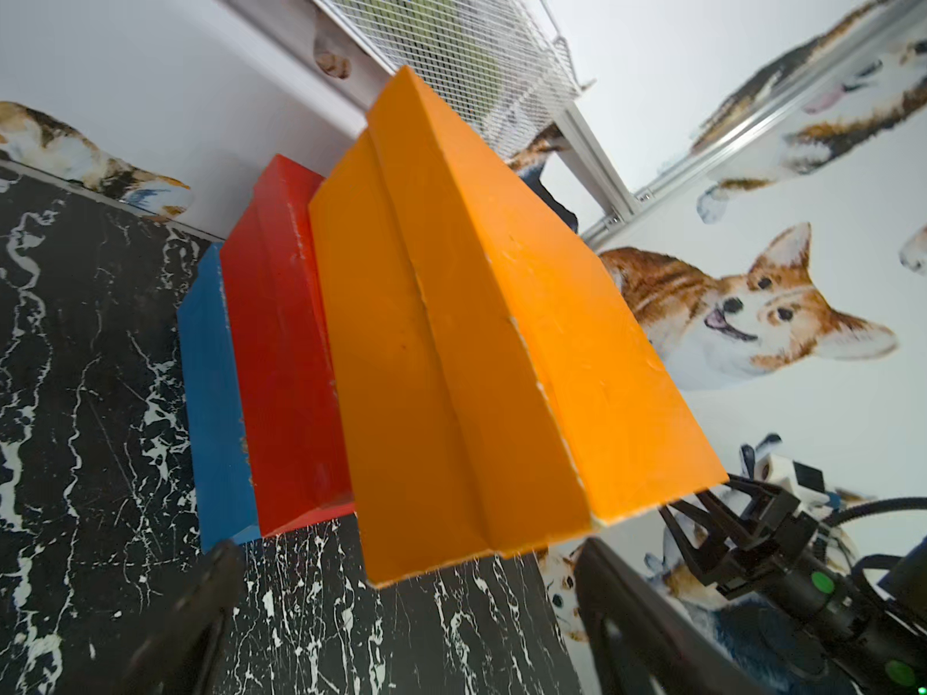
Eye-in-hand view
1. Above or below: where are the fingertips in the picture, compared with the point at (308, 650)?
The fingertips appear above the point at (308, 650) in the picture.
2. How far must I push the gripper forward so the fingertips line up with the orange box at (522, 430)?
Roughly 49 mm.
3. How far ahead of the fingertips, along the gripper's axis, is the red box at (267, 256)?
About 237 mm along the axis.
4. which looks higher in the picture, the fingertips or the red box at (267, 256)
In the picture, the red box at (267, 256) appears higher than the fingertips.
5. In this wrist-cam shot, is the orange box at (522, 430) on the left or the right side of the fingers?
Confirmed: right.
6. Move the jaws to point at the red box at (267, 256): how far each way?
The move is 113 mm left and 4 mm up.
